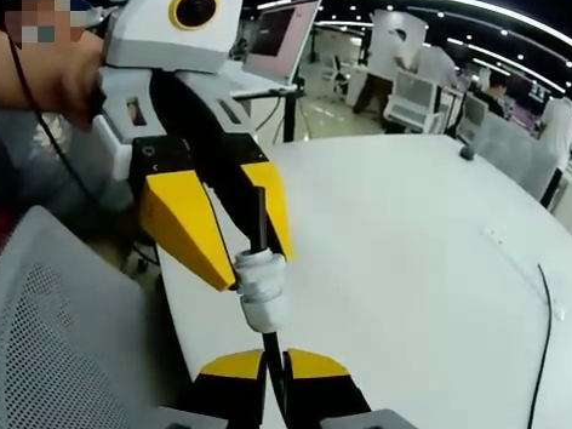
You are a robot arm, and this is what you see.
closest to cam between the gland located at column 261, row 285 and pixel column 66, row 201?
the gland located at column 261, row 285

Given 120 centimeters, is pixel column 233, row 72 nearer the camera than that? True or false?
true

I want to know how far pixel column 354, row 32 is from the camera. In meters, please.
4.184 meters

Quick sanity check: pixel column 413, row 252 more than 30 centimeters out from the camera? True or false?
true

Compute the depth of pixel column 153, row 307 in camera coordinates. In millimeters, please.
271 millimeters

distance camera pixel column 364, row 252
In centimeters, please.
35.6 centimeters

